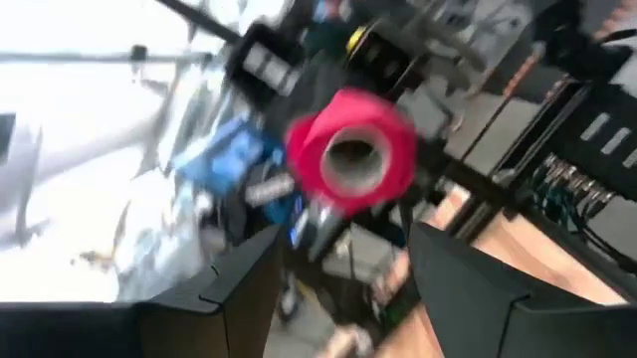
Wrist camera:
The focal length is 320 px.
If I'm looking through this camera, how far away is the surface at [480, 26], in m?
Somewhere near 3.34 meters.

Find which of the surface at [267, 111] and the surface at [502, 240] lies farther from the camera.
It would be the surface at [502, 240].

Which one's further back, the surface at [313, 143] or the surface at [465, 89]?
The farther one is the surface at [465, 89].

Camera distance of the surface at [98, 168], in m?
Estimated at 3.59 meters.

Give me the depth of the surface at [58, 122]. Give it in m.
Close to 2.91 meters.

